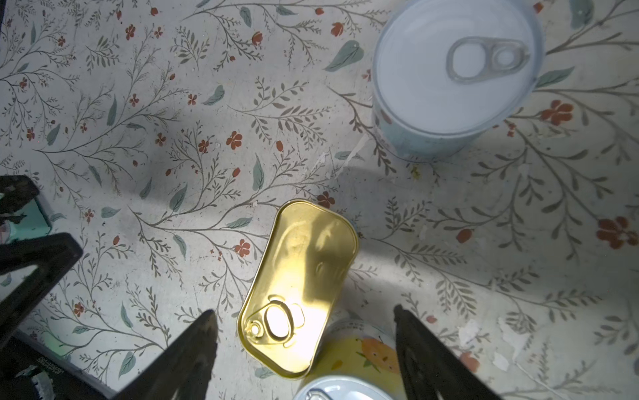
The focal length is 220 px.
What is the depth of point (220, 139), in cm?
22.0
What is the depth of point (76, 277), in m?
0.269
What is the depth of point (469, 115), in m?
0.108
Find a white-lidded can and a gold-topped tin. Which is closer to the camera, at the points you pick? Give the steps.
White-lidded can: at (458, 59), depth ~ 11.1 cm
Gold-topped tin: at (311, 249), depth ~ 13.9 cm
Compare the depths: 11.1 < 13.9
Answer: white-lidded can
